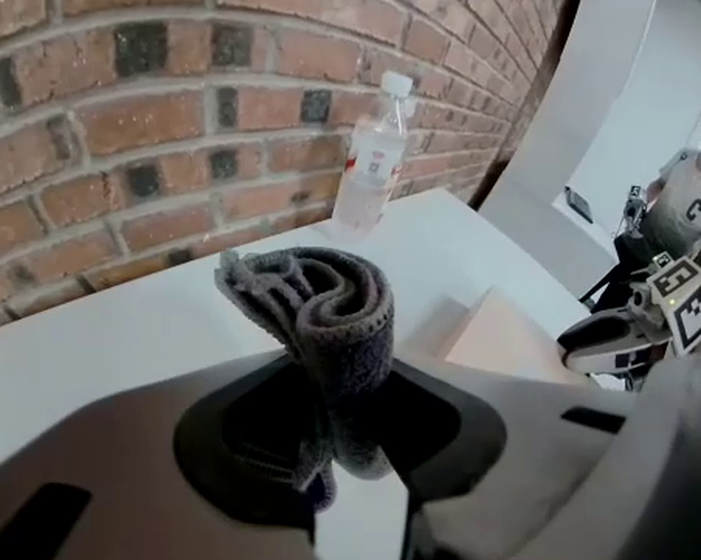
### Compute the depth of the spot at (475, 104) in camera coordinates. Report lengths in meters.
0.443 meters

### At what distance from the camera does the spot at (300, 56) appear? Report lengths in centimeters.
16.5 centimeters

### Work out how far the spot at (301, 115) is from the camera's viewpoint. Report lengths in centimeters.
22.2 centimeters

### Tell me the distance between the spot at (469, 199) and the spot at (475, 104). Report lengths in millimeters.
614 millimeters

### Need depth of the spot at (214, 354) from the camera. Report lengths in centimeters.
21.2 centimeters

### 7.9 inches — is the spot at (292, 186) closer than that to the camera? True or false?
false

